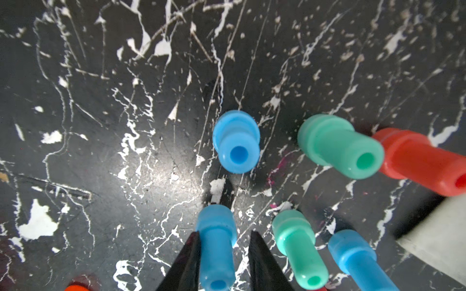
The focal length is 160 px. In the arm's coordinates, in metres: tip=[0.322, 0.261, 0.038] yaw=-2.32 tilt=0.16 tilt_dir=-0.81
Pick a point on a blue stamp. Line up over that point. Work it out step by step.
Blue stamp: at (217, 242)
Spot straight below the gripper: (227, 240)
Offset right in the picture ≈ -0.005 m
Offset up in the picture ≈ 0.004 m
Picture right, in the arm's axes = (cos(yaw), sin(yaw)) = (cos(-2.32), sin(-2.32)) = (-0.681, -0.732)
Picture up, in the arm's axes = (-sin(yaw), cos(yaw)) = (0.732, -0.681)
Move = offset right * picture right + offset up * picture up = -0.005 * (-0.681, -0.732) + 0.004 * (0.732, -0.681) = (0.006, 0.001) m
Goal = tip + move = (0.322, 0.261) + (0.006, 0.001) = (0.328, 0.262) m
Length of the move = sqrt(0.006^2 + 0.001^2) = 0.006 m
Lined up before the move (within 0.02 m)? 0.006 < 0.02, so yes
